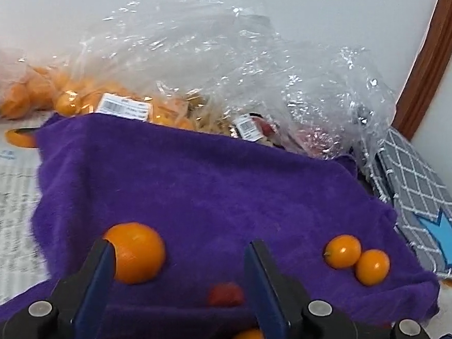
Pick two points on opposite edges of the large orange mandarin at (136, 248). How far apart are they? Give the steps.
Physical size ≈ 3.8 cm
Edge pixels: (129, 222), (145, 281)
Apparent size = √((145 - 129)² + (281 - 222)²) = 61 px
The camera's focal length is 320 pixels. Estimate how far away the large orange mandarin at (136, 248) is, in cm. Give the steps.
Depth = focal length · physical size / apparent size = 320 · 3.8 / 61 = 19.9 cm
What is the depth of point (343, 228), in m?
0.322
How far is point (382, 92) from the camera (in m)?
0.377
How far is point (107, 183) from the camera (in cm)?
26.1
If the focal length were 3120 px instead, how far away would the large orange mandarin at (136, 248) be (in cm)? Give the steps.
Depth = focal length · physical size / apparent size = 3120 · 3.8 / 61 = 194.4 cm
